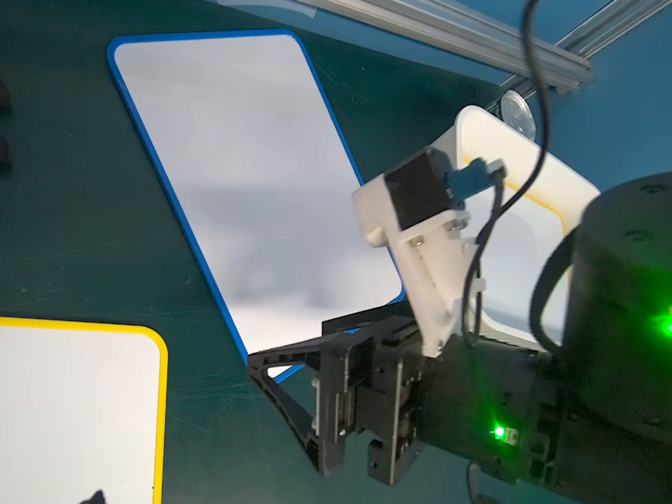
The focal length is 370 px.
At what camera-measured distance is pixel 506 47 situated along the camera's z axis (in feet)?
1.70

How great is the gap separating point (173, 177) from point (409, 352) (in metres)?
0.23

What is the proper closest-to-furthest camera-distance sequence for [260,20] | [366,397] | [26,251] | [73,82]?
[366,397] < [26,251] < [73,82] < [260,20]

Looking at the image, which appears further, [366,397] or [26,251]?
[26,251]

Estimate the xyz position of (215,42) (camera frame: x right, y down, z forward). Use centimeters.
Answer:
(-11.4, -18.0, 34.7)

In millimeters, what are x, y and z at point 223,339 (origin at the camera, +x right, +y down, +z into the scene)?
(-91, 66, 280)

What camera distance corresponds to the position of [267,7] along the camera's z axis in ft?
1.26

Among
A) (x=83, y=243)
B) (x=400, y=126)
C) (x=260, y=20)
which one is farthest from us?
(x=400, y=126)

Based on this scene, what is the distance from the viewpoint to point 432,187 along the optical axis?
18.5 cm

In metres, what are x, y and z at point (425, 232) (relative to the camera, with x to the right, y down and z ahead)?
(0.042, -0.007, 0.185)

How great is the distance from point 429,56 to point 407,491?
1.621ft

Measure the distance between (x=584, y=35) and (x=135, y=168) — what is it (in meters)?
0.64

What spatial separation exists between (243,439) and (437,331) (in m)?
0.18

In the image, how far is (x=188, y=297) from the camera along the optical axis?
27.2 centimetres

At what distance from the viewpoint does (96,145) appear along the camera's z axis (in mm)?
262

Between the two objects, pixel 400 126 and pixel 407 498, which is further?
pixel 400 126

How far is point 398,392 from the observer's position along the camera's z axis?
0.17 metres

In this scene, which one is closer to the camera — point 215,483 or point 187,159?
point 215,483

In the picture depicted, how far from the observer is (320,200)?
1.224 ft

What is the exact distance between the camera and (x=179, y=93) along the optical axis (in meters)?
0.31

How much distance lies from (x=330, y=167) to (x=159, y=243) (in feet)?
0.63

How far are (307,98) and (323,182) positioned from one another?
86 mm

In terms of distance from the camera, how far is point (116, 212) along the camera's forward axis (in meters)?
0.26
